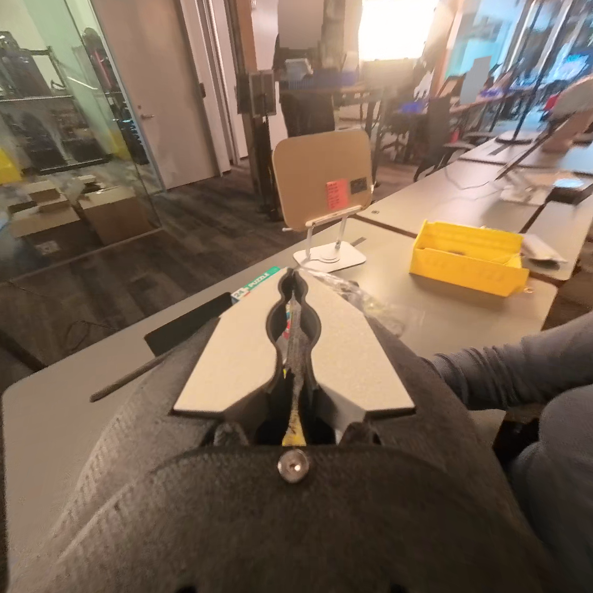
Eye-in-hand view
Question: Camera-to-spot at x=558, y=4 range (millimetres)? Number only.
Answer: 3814

Question: How far into the scene is the spot at x=592, y=397, counting from the camera (millimetres)? Number only.
Answer: 282

Question: Not the pixel distance, the real one: how far is the spot at x=414, y=364 from the table at x=96, y=417 (millimetres)? Number only.
Answer: 623

Question: Find out if the table at x=96, y=417 is farther than 250 mm from the camera
(yes/no)
Answer: yes

